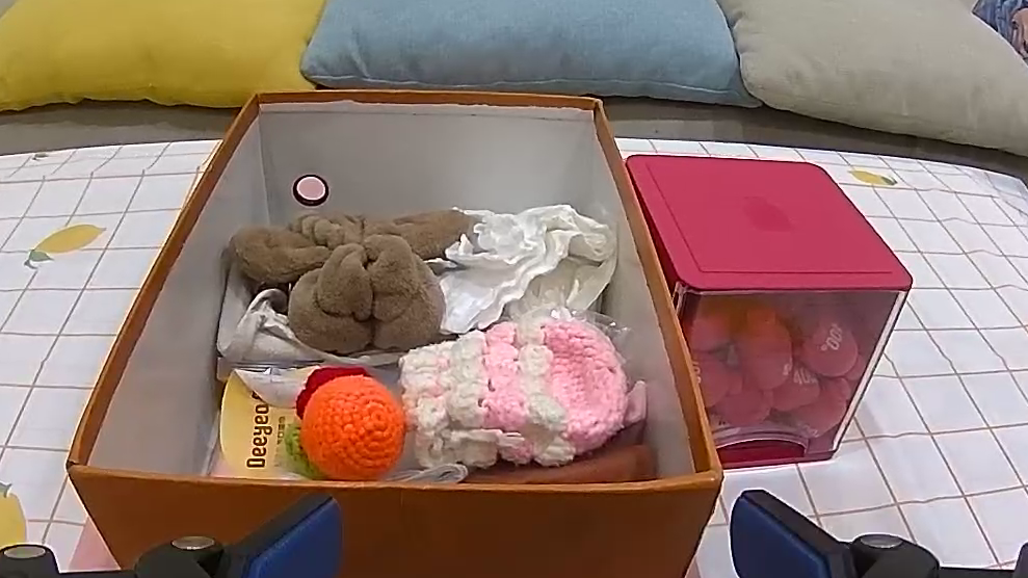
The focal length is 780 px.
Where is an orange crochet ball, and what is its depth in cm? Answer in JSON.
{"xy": [353, 429], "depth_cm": 28.7}
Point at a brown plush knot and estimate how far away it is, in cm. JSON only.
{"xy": [357, 277], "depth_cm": 35.7}
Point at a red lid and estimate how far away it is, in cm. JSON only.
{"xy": [779, 226], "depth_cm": 35.6}
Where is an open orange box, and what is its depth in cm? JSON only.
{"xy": [409, 552], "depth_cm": 24.7}
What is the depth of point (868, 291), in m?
0.327
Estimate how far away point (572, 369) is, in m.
0.333
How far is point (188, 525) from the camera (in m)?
0.231
